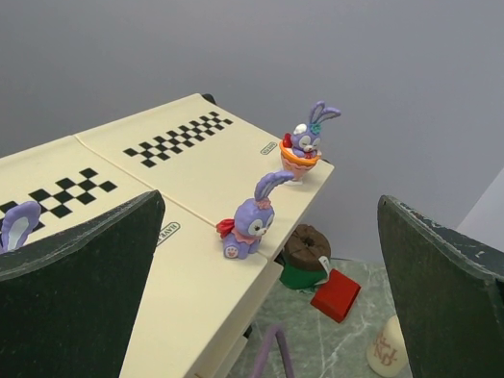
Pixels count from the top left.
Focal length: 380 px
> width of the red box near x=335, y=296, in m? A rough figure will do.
0.08 m wide.
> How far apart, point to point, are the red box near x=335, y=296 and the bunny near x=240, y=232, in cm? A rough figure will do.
The distance is about 66 cm.
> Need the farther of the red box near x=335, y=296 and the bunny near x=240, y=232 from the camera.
The red box, I'd say.
